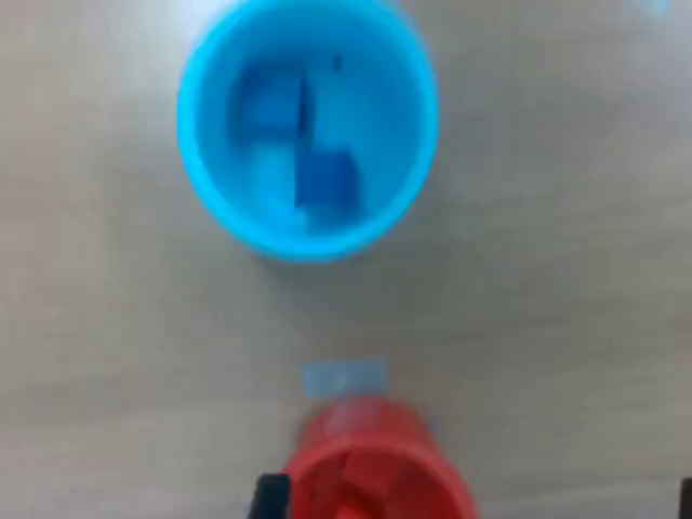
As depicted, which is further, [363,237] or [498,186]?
[498,186]

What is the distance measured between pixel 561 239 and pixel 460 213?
0.053 metres

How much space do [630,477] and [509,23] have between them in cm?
24.3

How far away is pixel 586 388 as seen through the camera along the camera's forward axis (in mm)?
347

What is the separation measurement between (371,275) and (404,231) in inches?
1.11

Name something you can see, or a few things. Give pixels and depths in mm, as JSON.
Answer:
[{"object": "red cup", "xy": [372, 464], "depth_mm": 345}, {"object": "blue cup", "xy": [307, 125], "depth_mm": 321}]

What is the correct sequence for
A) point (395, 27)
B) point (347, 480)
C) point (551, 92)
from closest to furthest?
1. point (395, 27)
2. point (551, 92)
3. point (347, 480)

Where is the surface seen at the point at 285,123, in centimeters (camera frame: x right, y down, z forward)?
(-2.6, -6.1, 29.5)

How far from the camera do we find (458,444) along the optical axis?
0.353m

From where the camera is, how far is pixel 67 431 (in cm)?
35.4

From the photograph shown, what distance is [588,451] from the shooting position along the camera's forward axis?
0.353m

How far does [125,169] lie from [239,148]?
65mm

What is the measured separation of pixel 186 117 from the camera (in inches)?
9.99

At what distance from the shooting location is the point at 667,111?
325 mm

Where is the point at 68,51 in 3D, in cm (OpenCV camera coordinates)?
(-13.4, -10.2, 32.4)

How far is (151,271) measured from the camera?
0.340m

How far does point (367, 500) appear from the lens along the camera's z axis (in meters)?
0.348
